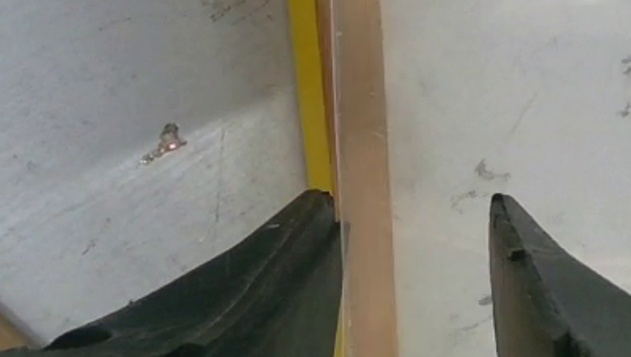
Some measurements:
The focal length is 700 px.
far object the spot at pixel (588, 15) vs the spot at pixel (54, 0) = the spot at pixel (588, 15)
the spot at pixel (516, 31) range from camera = 19.1 centimetres
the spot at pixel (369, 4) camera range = 17.2 centimetres
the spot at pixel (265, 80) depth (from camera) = 17.4 centimetres
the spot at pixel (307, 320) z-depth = 11.3 centimetres
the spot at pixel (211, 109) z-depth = 17.3 centimetres
